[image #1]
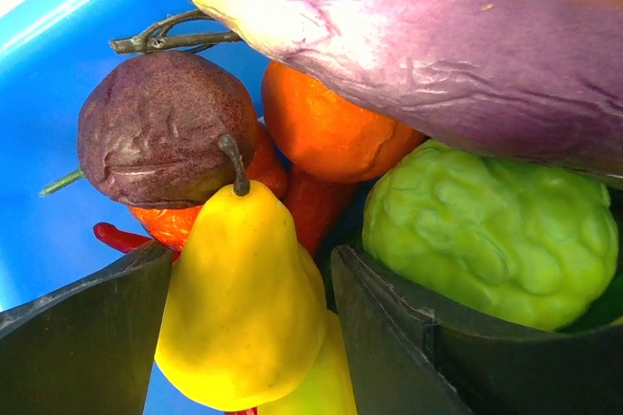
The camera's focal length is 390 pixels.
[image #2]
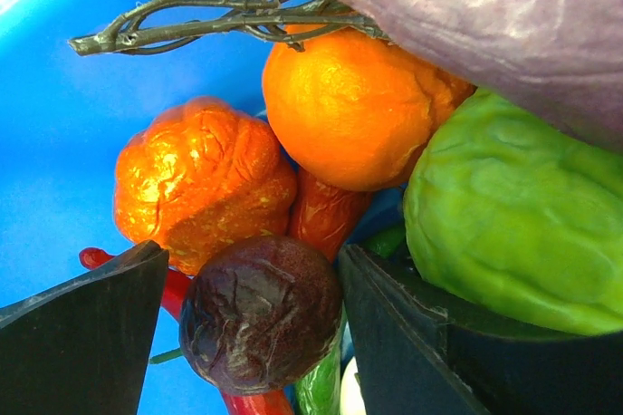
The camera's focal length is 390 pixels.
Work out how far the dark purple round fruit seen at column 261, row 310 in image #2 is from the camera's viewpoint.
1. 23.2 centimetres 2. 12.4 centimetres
2
